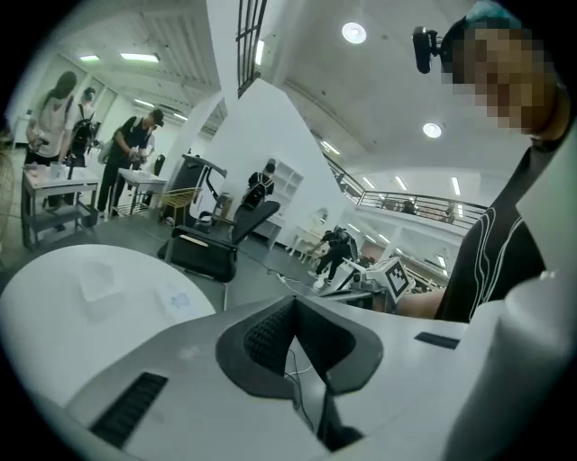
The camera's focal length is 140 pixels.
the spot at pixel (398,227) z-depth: 3.86 meters
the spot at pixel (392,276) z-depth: 0.20 meters
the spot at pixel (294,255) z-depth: 3.68 meters
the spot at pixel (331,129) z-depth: 6.08 meters
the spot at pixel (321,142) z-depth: 7.25 meters
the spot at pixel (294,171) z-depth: 3.13 meters
